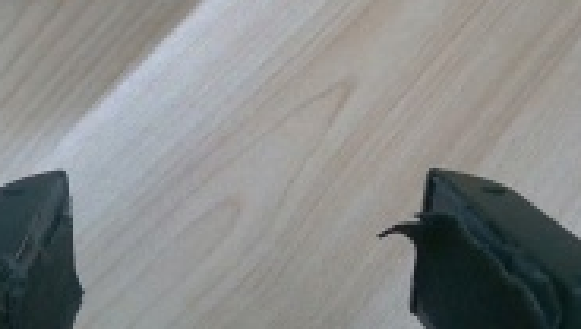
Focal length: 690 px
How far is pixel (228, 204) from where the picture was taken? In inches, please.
7.2
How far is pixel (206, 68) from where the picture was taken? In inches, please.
7.8
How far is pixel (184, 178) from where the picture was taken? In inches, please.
7.2
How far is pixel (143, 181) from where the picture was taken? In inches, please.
7.2
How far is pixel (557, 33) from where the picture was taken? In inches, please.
8.6
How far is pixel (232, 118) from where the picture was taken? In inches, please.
7.6
